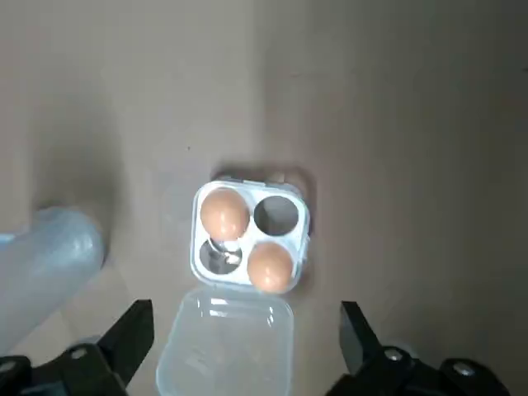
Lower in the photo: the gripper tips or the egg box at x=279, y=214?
The gripper tips.

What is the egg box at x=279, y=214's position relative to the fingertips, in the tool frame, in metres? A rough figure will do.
0.02 m right, 0.02 m up, 0.15 m forward.

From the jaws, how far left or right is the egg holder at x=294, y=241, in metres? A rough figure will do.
0.03 m right.

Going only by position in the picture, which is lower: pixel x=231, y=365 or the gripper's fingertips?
Pixel x=231, y=365.

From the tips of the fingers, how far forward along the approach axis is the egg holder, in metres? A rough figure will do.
0.14 m.

